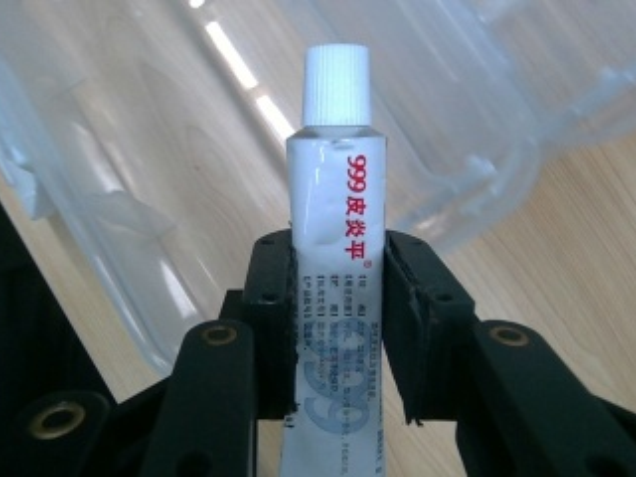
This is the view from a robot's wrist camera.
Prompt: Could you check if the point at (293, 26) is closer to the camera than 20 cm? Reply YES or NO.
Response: NO

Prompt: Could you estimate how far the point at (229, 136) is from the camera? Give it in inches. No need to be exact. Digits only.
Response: 11

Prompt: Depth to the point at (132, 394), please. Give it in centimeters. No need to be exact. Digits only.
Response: 26

